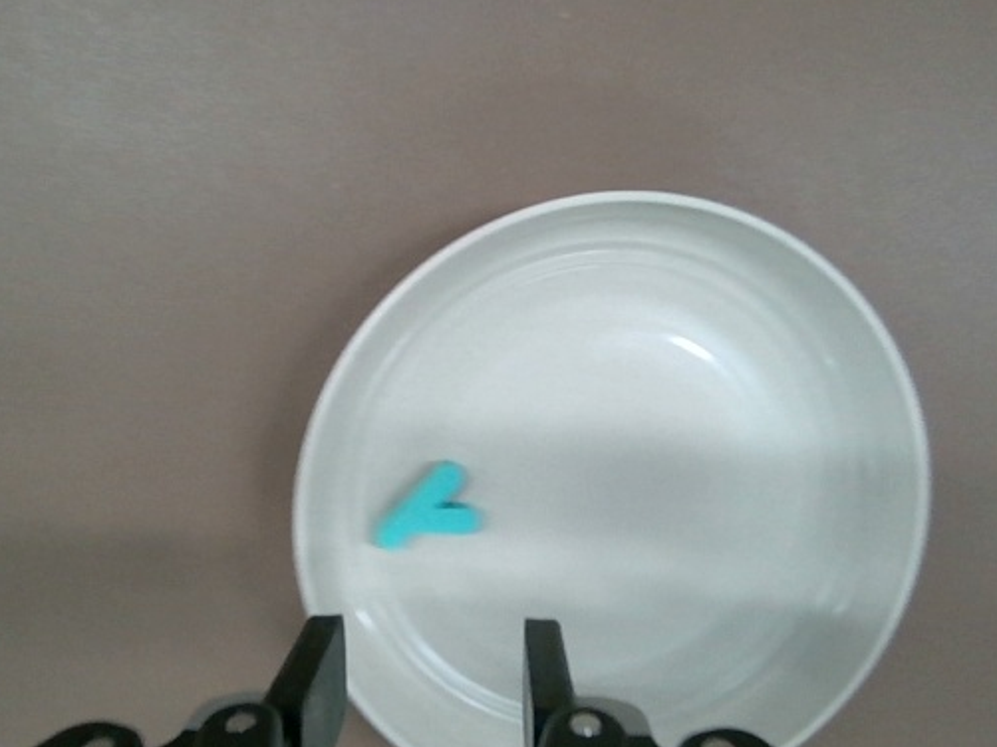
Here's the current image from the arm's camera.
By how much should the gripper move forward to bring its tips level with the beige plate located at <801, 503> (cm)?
9.5
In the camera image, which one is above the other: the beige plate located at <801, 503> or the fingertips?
The beige plate located at <801, 503>
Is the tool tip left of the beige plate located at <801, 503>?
Yes
